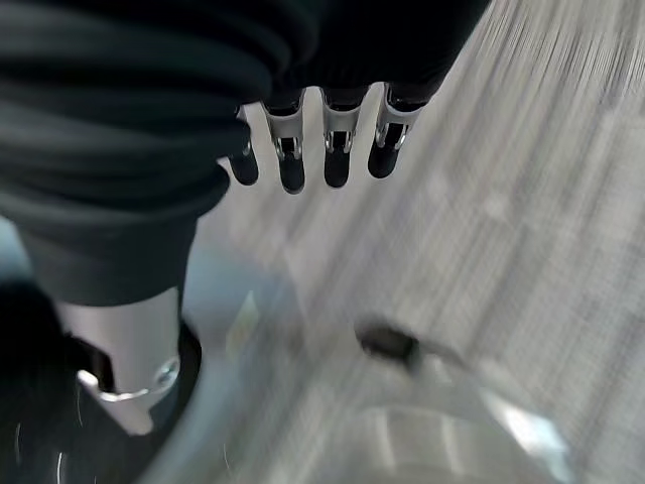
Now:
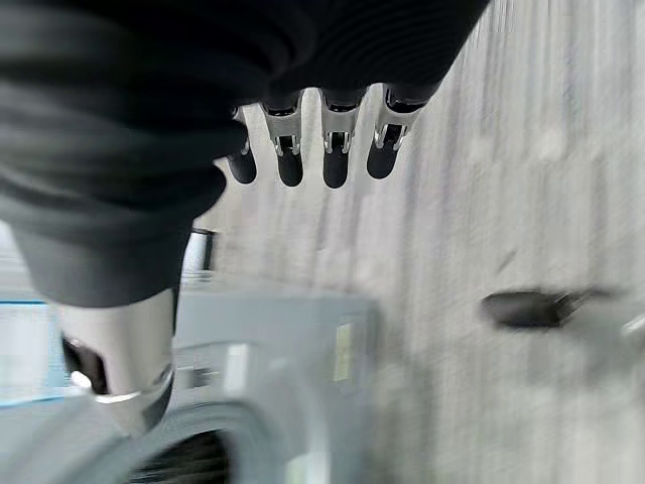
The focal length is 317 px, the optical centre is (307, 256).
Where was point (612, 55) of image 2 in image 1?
[572, 148]
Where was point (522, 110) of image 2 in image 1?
[485, 164]
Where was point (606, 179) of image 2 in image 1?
[526, 250]
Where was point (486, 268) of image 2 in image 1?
[404, 292]
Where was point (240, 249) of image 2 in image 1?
hidden
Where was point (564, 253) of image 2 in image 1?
[471, 301]
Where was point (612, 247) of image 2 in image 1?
[510, 309]
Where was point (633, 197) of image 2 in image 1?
[542, 273]
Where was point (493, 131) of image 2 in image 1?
[455, 173]
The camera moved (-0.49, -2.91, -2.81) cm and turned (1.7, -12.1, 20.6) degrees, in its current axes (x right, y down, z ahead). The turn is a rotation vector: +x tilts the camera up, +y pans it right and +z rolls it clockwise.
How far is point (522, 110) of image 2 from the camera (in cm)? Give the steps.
Same point in image 1: (485, 164)
Lens distortion: small
With the camera's turn undone = (485, 164) rotated by (-1.7, 12.1, -20.6) degrees = (530, 85)
Parallax in y = 85 - 110 = -25 px
Pixels from centre = 85 - 256 = -171 px
Depth = (focal length × move down - pixels from centre × move ahead) / parallax = (317 × (-2.91) - (-171) × (-2.81)) / (-25) = (-922.47 - 480.51) / (-25) = -1402.98 / (-25) = 56.1 cm
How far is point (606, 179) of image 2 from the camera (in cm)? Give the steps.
Same point in image 1: (526, 250)
Lens distortion: small
With the camera's turn undone = (526, 250) rotated by (-1.7, 12.1, -20.6) degrees = (622, 154)
Parallax in y = 154 - 179 = -25 px
Pixels from centre = 154 - 256 = -102 px
Depth = (focal length × move down - pixels from centre × move ahead) / parallax = (317 × (-2.91) - (-102) × (-2.81)) / (-25) = (-922.47 - 286.62) / (-25) = -1209.09 / (-25) = 48.4 cm
